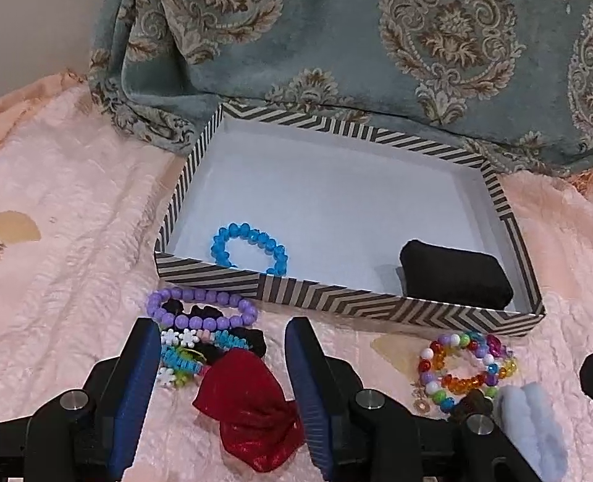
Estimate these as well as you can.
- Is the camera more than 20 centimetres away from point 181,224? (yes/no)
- yes
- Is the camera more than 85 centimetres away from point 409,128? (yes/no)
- no
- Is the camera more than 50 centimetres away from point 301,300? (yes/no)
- no
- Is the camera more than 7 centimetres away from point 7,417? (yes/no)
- yes
